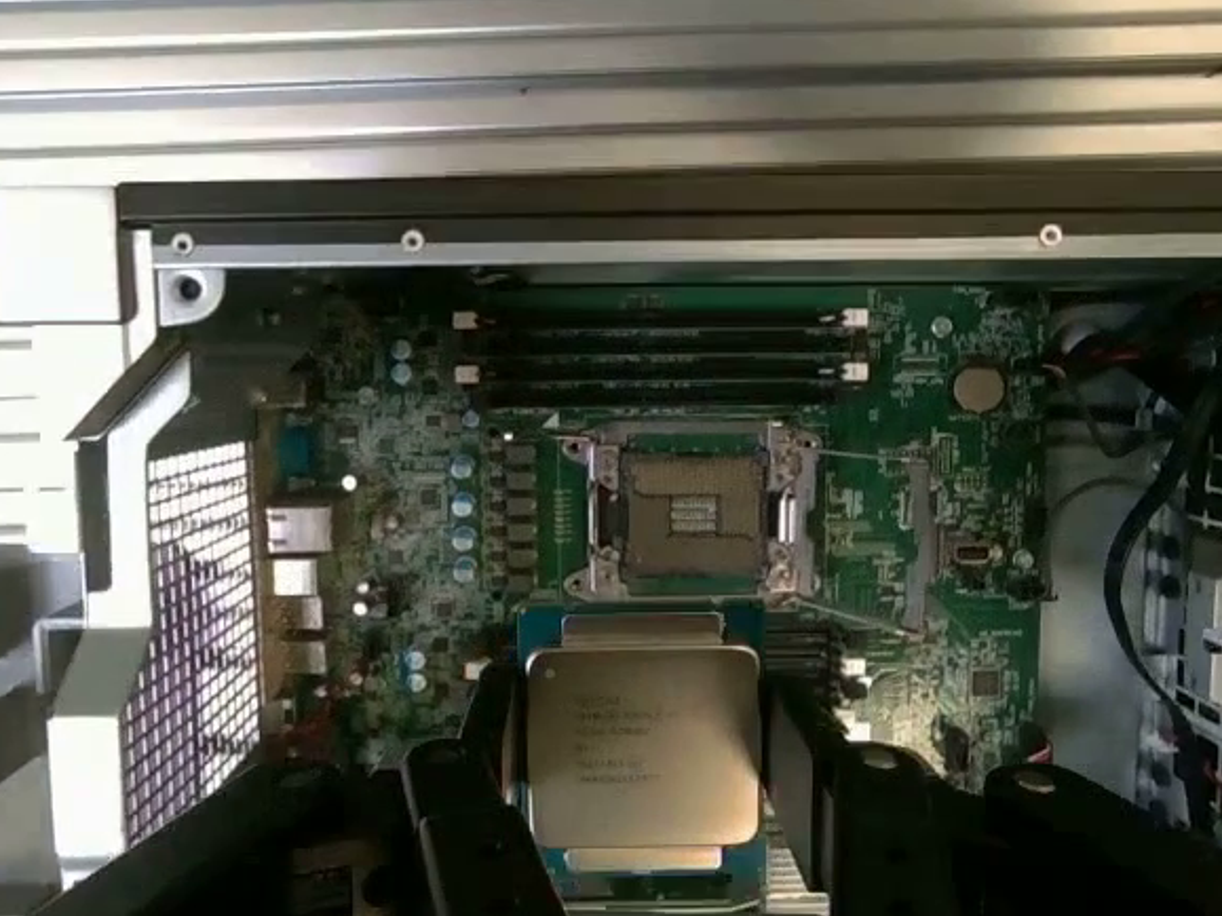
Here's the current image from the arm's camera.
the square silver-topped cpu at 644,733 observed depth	135 mm
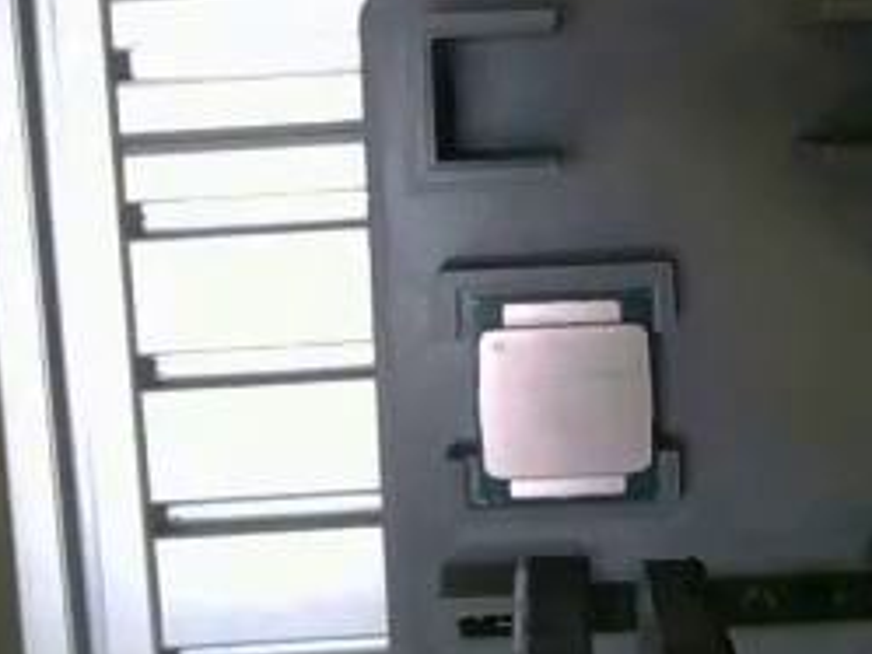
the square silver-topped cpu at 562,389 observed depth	329 mm
